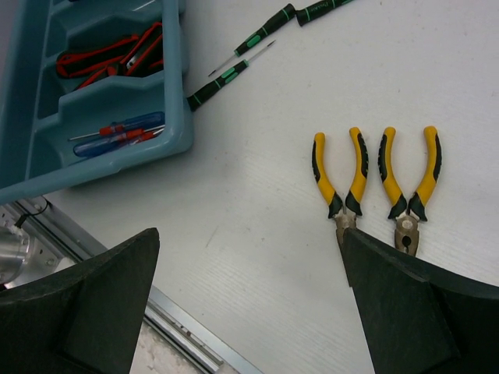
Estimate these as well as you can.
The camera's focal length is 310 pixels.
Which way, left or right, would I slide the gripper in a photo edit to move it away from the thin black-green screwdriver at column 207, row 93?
Right
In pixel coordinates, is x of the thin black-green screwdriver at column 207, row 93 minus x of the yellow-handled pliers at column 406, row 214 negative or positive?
Negative
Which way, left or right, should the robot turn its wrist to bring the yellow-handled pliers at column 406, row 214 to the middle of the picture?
Right
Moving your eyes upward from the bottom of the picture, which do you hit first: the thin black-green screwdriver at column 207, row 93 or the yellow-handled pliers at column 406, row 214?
The yellow-handled pliers
